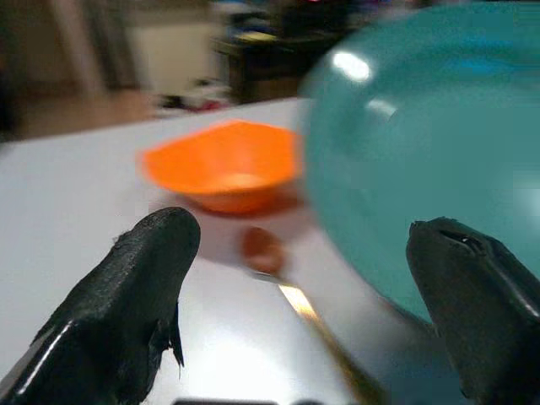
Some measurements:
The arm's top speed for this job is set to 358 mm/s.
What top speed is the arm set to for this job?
The arm's top speed is set to 358 mm/s.
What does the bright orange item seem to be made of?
Plastic, by its look
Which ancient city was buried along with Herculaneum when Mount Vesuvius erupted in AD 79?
Pompeii was buried in that eruption.
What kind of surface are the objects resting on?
They are resting on a smooth, pale tabletop.
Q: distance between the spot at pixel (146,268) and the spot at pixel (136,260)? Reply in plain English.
Best guess: 0.3 cm.
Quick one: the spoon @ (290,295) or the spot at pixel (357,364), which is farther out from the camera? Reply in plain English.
The spoon @ (290,295) is more distant.
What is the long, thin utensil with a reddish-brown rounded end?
It looks like a spoon.
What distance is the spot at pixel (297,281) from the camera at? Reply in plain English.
It's about 27.4 cm away.
